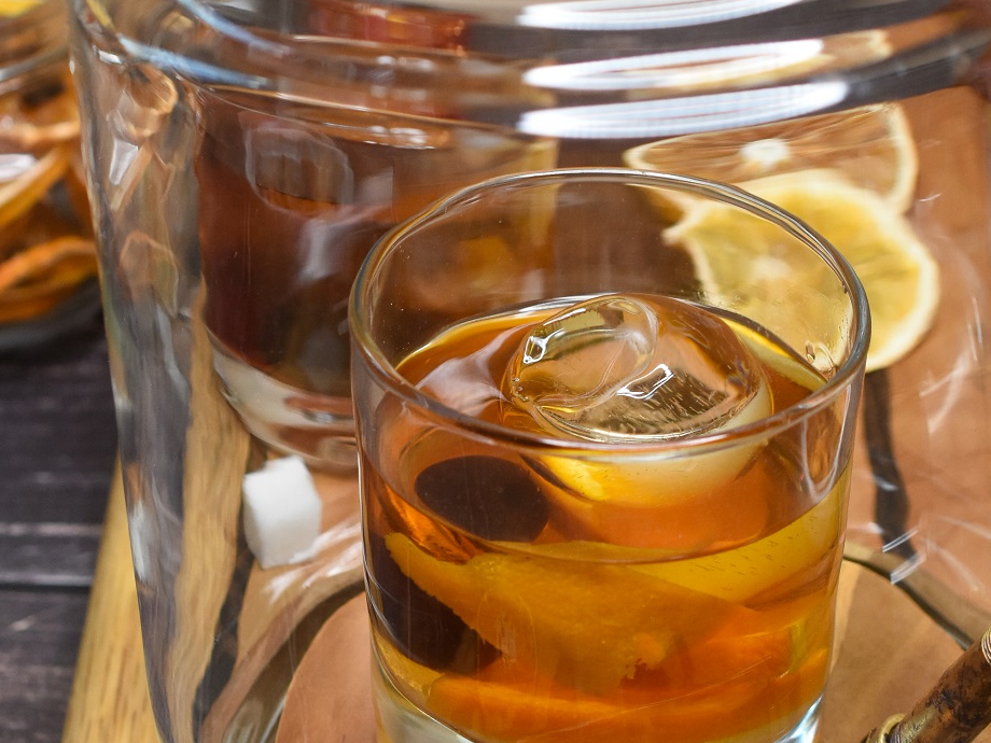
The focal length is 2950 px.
1. Can you see whether the lemon slice behind glass located at (800, 151) or the large ice sphere located at (636, 373) is farther from the camera?
1: the large ice sphere
2: the lemon slice behind glass
2: the lemon slice behind glass
2. Please tell me the depth of the brass nozzle on tube located at (953, 709) as seen from the camera.
1: 23.8 cm
2: 33.4 cm
3: 47.1 cm
3: 47.1 cm
3. closest to cam between the spot at (224, 680) and the rocks glass located at (603, 516)?
1: the spot at (224, 680)
2: the rocks glass located at (603, 516)
2: the rocks glass located at (603, 516)
4. distance from camera to the spot at (901, 324)?
1: 34.6 cm
2: 18.9 cm
3: 10.3 cm
4: 63.6 cm
4: 63.6 cm
